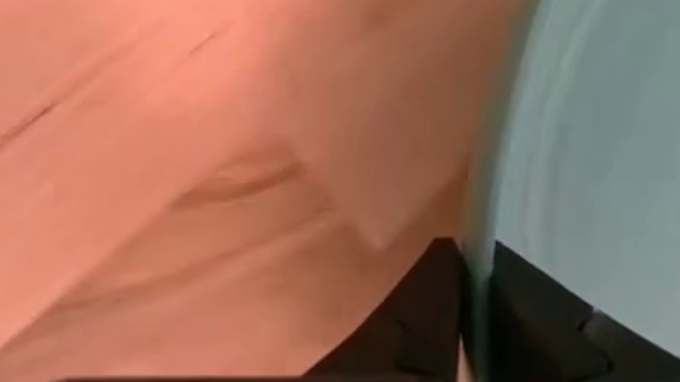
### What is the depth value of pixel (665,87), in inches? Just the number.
5

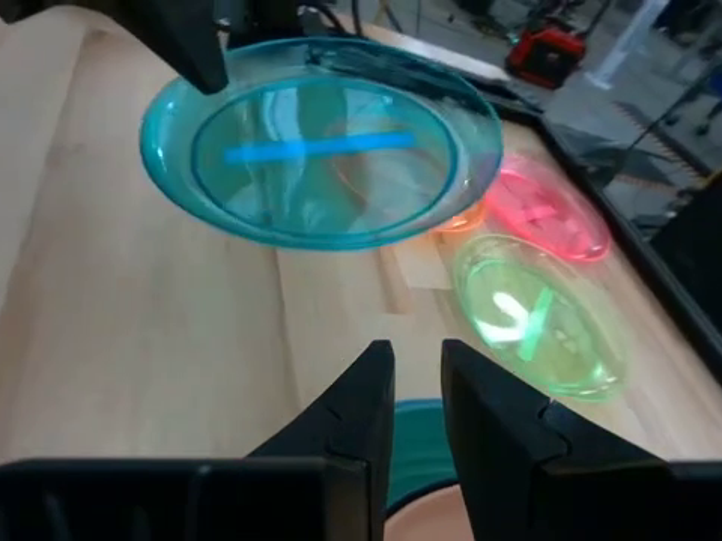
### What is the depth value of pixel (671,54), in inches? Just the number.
185

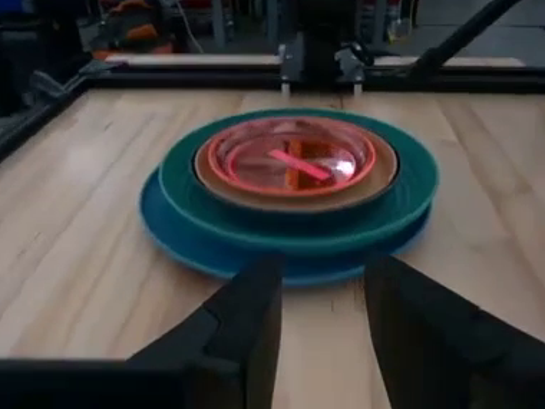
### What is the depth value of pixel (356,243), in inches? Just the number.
13

